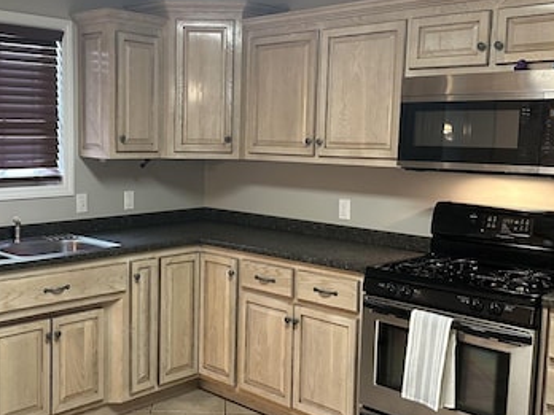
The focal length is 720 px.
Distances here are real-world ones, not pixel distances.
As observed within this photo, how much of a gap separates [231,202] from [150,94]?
3.20 feet

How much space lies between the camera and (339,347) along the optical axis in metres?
3.40

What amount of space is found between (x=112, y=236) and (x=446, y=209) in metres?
1.79

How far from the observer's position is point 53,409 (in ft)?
11.1

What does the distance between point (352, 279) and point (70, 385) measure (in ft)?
4.77

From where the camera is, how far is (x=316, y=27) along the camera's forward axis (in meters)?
3.71

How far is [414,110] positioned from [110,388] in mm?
2031

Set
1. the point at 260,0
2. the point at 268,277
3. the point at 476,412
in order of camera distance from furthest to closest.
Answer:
the point at 260,0 → the point at 268,277 → the point at 476,412

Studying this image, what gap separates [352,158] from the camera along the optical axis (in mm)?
3644

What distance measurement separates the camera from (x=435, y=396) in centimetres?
295

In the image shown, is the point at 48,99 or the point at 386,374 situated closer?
the point at 386,374

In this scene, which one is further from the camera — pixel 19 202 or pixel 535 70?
pixel 19 202

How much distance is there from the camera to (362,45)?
3534 millimetres

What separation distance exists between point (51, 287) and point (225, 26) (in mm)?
1738

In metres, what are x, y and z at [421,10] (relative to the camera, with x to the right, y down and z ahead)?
(0.64, -0.88, 3.31)

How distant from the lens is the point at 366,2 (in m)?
3.48

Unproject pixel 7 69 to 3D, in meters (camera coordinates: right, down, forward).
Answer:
(-1.42, -0.73, 3.72)

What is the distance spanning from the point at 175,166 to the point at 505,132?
85.9 inches

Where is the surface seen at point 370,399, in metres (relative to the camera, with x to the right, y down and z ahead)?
(0.41, 0.85, 3.26)

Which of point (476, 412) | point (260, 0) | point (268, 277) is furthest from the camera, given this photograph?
point (260, 0)

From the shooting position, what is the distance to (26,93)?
3818 mm

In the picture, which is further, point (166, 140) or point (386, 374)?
point (166, 140)

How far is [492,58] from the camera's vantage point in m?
3.13
